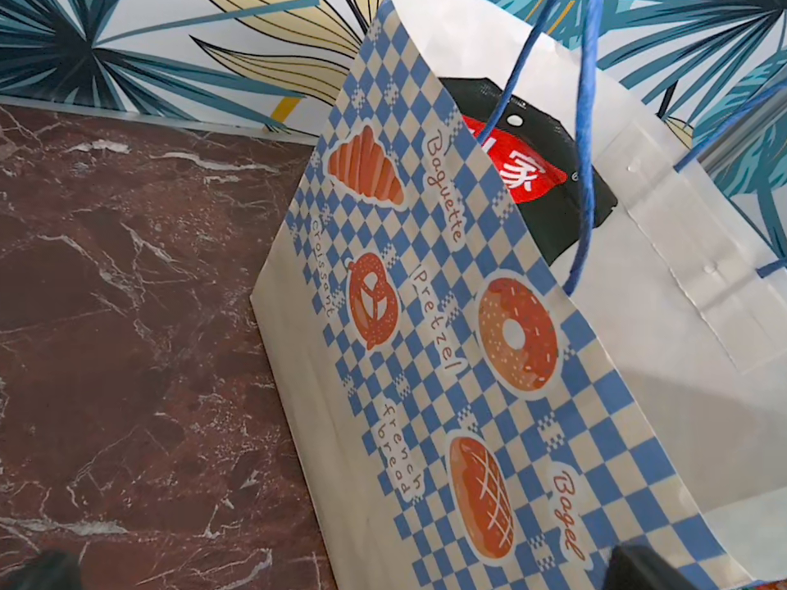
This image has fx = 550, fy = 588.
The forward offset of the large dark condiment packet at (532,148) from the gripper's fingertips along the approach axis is 270 millimeters.
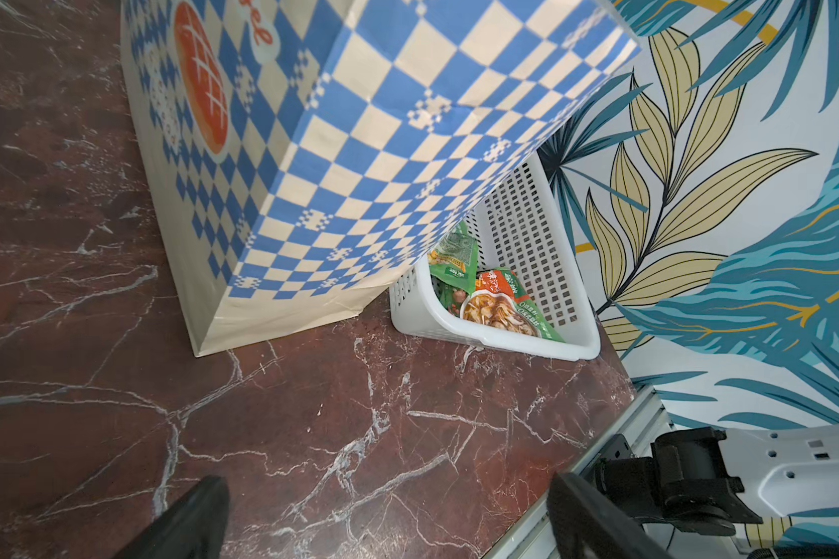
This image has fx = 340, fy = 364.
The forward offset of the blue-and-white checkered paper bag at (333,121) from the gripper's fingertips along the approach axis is 49 millimeters.
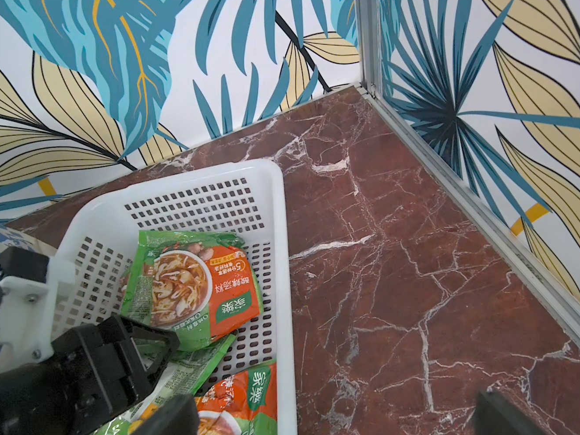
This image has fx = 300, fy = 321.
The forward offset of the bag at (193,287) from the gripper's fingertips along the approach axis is 247 millimeters.
